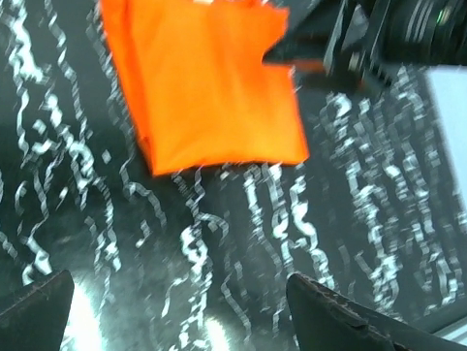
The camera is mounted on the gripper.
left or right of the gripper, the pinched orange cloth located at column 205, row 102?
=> right
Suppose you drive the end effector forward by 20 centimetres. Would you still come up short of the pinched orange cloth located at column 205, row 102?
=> yes
